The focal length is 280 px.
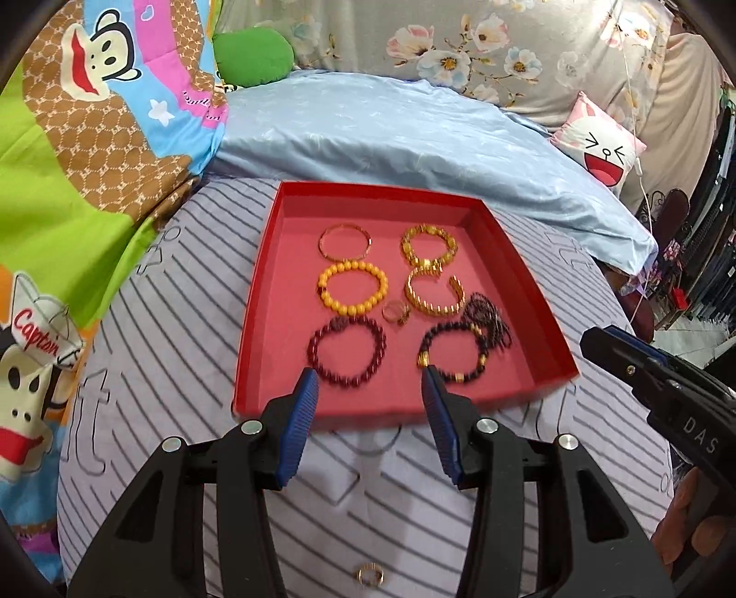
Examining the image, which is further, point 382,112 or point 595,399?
point 382,112

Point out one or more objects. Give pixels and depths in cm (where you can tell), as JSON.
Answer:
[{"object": "small ring", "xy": [394, 313]}, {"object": "striped bed cover", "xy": [175, 359], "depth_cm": 18.6}, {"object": "yellow-gold bracelet", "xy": [429, 248]}, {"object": "red tray", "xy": [262, 295], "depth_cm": 21.4}, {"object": "gold cuff", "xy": [435, 295], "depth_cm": 26.7}, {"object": "orange bead bracelet", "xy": [352, 288]}]

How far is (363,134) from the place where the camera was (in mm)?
437

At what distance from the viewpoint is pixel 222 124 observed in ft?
1.28

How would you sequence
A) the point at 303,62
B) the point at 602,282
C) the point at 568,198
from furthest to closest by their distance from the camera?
the point at 303,62 → the point at 568,198 → the point at 602,282

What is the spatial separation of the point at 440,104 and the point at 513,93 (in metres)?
0.46

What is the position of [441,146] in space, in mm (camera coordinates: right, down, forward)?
(137, -285, 463)

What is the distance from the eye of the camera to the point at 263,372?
19.4 centimetres

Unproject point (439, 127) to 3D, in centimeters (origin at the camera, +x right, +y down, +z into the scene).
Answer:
(16.4, -39.8, 55.6)

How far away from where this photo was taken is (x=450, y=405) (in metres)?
0.09

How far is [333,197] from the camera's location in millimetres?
298

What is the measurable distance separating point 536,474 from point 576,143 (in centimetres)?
125.0

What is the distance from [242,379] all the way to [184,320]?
0.11 m

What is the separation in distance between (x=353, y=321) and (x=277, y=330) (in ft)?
0.20

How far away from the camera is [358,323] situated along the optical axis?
0.23m

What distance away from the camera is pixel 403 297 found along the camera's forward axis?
0.26 meters

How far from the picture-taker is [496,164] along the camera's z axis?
0.47m

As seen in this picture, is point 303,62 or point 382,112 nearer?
point 382,112
